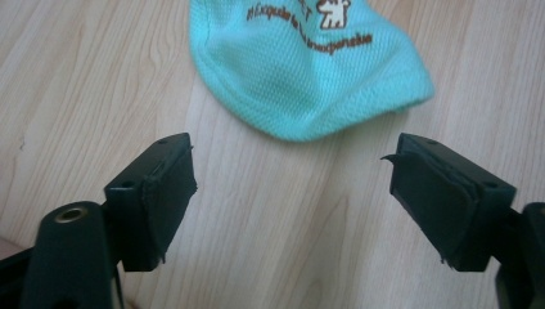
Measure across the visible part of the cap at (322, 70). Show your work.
Physical span ≈ 13.6 cm
Opposite edges: (198, 70), (426, 70)
Span in pixels = 426 - 198 = 228 px
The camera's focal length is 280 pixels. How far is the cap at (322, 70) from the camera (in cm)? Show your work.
Distance = focal length * physical span / span in pixels = 280 * 13.6 / 228 = 16.7 cm
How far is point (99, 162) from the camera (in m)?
0.190
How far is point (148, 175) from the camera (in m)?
0.074
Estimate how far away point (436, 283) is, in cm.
14.2
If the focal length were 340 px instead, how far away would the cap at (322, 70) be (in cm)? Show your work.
Distance = focal length * physical span / span in pixels = 340 * 13.6 / 228 = 20.3 cm
